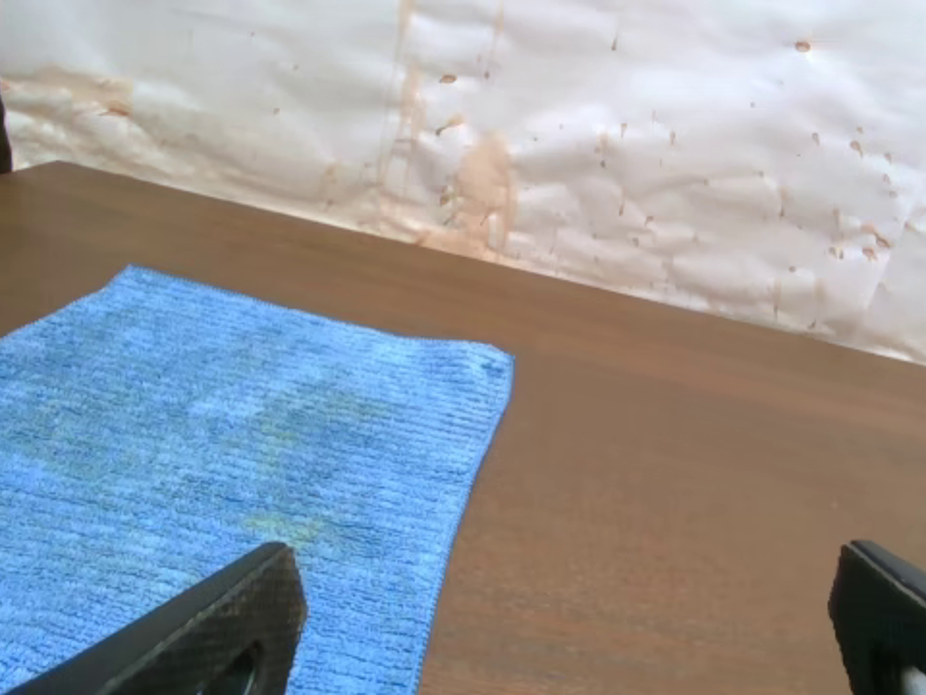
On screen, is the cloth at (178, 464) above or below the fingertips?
above
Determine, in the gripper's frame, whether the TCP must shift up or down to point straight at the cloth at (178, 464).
down
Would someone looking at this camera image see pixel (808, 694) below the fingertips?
yes
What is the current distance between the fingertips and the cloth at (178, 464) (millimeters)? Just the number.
289
